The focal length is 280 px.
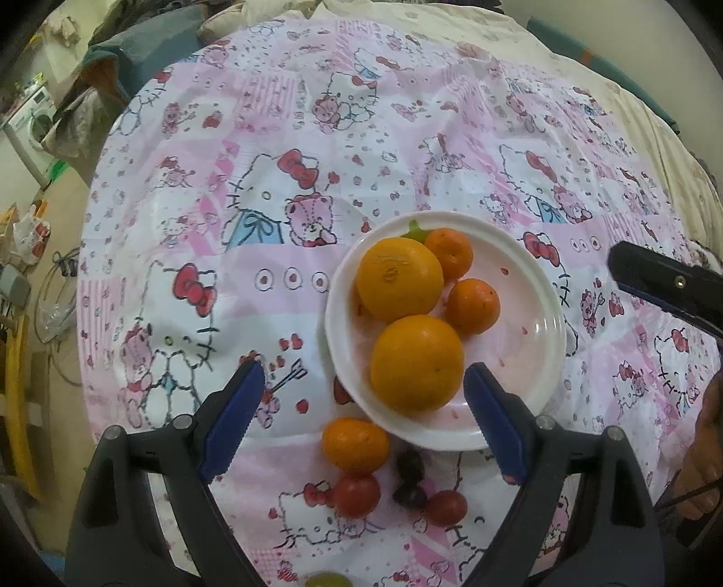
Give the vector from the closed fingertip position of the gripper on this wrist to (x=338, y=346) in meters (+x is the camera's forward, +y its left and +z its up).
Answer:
(0.056, 0.017, -0.004)

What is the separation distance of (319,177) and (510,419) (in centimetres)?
25.5

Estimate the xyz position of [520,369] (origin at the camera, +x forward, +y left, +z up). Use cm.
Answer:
(19.9, -13.1, -6.6)

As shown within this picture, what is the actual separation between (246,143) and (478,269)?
0.964 ft

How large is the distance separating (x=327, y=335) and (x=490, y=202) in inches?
8.65

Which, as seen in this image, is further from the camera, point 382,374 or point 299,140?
point 299,140

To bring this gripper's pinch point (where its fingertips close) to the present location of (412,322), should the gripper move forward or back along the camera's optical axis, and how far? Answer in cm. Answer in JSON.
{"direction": "forward", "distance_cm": 3.6}

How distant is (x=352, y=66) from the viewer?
34.1 cm

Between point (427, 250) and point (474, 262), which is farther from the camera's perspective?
point (474, 262)

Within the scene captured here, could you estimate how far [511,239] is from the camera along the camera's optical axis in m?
0.23

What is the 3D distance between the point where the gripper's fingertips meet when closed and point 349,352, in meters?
0.06

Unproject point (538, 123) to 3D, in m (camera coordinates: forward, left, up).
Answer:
(0.325, -0.285, 0.271)

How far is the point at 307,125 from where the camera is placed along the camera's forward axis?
0.31 m

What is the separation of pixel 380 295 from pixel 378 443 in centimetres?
9.6

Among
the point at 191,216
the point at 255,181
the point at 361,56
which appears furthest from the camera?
the point at 361,56

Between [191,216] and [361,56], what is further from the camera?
[361,56]

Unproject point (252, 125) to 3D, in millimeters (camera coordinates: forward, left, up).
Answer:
(292, 141, 210)

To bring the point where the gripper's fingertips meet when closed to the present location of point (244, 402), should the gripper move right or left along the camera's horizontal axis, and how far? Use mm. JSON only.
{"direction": "left", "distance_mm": 44}

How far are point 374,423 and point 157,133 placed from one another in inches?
15.61

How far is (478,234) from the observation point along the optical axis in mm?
240

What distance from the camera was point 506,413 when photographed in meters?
0.07

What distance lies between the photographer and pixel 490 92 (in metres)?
0.35

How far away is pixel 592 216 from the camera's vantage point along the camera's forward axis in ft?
0.86

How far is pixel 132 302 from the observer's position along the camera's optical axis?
0.18m

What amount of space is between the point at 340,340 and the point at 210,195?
191 mm

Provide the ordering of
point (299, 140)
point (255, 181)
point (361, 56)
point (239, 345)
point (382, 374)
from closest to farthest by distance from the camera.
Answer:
point (382, 374)
point (239, 345)
point (255, 181)
point (299, 140)
point (361, 56)

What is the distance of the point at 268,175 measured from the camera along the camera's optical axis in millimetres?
251
